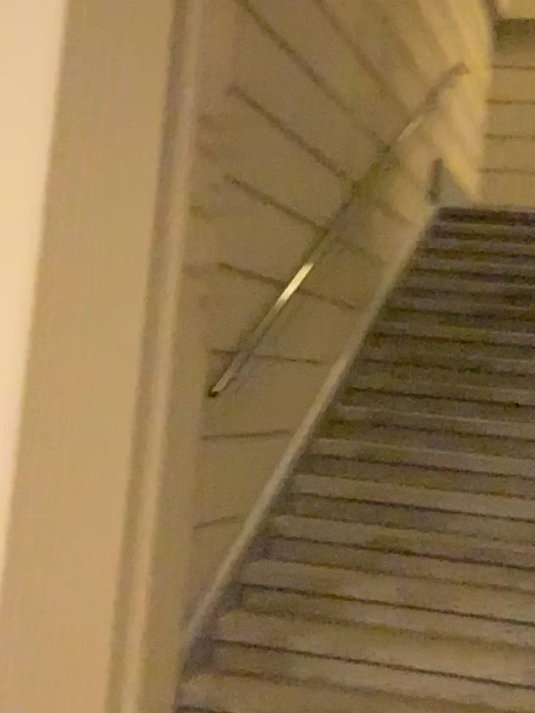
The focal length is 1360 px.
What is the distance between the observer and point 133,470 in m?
4.05

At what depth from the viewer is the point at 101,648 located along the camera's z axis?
405 centimetres

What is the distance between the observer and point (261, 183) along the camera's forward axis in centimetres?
463

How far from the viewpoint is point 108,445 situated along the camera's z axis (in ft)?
13.3

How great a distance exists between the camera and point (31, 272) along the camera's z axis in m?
4.25

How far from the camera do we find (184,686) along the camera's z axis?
15.4 feet

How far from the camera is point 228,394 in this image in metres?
4.72
